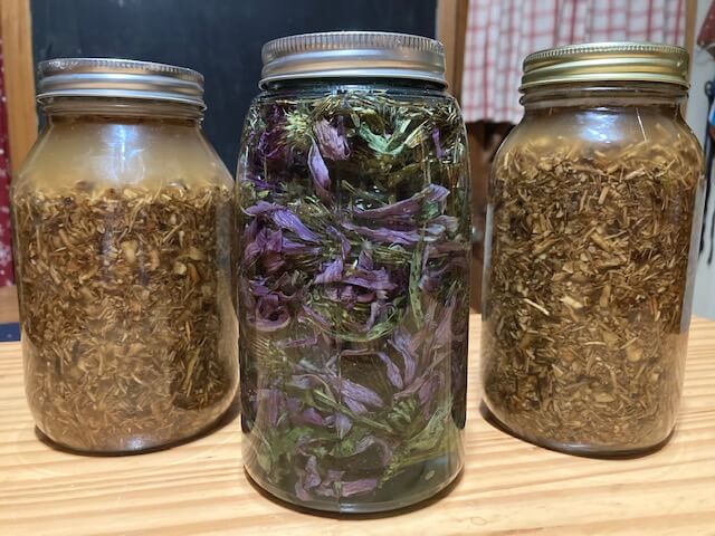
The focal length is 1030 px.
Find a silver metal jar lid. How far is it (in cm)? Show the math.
Location: (353, 56)
Edges: (261, 56), (442, 56)
Apparent size = 442 - 261 = 181 px
True size: about 7.0 cm
Depth = focal length * true size / apparent size = 1030 * 7.0 / 181 = 39.8 cm
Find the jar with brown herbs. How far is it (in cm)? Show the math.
Location: (592, 251)
Edges: (579, 452), (609, 44)
Apparent size = sqrt((609 - 579)^2 + (452 - 44)^2) = 409 px
True size: about 18.2 cm
Depth = focal length * true size / apparent size = 1030 * 18.2 / 409 = 45.8 cm
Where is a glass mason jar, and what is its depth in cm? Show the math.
Location: (354, 274)
Edges: (354, 32), (354, 508)
Apparent size = 508 - 32 = 476 px
True size: about 18.9 cm
Depth = focal length * true size / apparent size = 1030 * 18.9 / 476 = 40.9 cm
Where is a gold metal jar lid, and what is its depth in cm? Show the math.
Location: (607, 65)
Edges: (524, 67), (687, 60)
Apparent size = sqrt((687 - 524)^2 + (67 - 60)^2) = 163 px
True size: about 7.0 cm
Depth = focal length * true size / apparent size = 1030 * 7.0 / 163 = 44.2 cm
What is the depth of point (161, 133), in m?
0.462
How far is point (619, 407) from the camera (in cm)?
46.2
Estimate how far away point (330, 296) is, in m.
0.403
